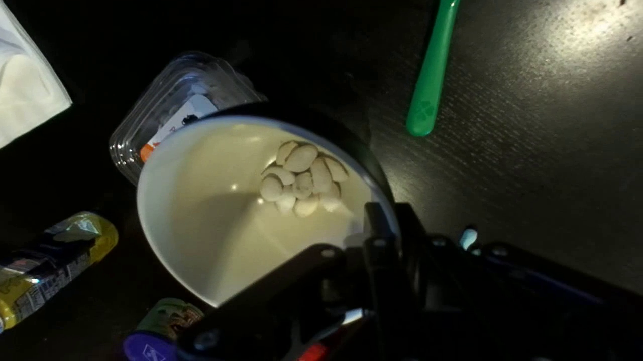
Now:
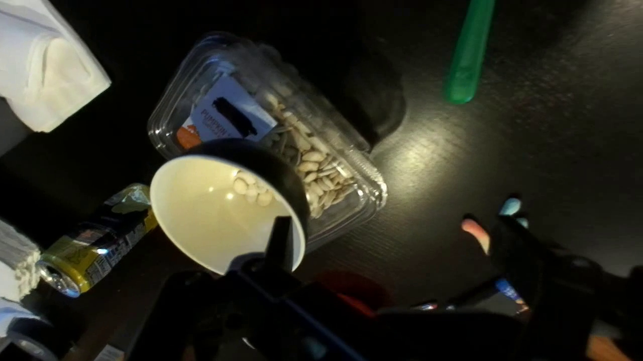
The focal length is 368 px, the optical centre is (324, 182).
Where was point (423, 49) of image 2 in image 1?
[387, 85]
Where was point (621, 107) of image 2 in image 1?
[559, 144]
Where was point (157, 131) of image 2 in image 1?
[120, 147]
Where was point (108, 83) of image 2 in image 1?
[69, 103]
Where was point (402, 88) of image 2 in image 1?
[367, 121]
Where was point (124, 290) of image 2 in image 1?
[52, 338]
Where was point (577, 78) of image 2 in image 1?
[521, 117]
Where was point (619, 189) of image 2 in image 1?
[561, 222]
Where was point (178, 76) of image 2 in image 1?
[148, 94]
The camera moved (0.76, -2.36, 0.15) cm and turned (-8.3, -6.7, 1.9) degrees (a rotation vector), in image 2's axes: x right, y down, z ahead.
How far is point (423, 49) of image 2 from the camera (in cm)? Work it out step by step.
Match in image 1: (387, 85)
Lens distortion: small
Without the rotation = (387, 85) rotated by (8.3, 6.7, -1.9) degrees = (433, 19)
Disparity in y = 19 - 49 = -30 px
Pixels from centre = 19 - 182 = -163 px
Depth = (focal length · move down - pixels from centre · move ahead) / disparity = (368 · (-2.36) - (-163) · 0.15) / (-30) = (-868.48 - (-24.45)) / (-30) = -844.03 / (-30) = 28.1 cm
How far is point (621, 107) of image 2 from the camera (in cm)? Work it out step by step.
Match in image 1: (559, 144)
Lens distortion: small
Without the rotation = (559, 144) rotated by (8.3, 6.7, -1.9) degrees = (631, 73)
Disparity in y = 73 - 107 = -34 px
Pixels from centre = 73 - 182 = -109 px
Depth = (focal length · move down - pixels from centre · move ahead) / disparity = (368 · (-2.36) - (-109) · 0.15) / (-34) = (-868.48 - (-16.35)) / (-34) = -852.13 / (-34) = 25.1 cm
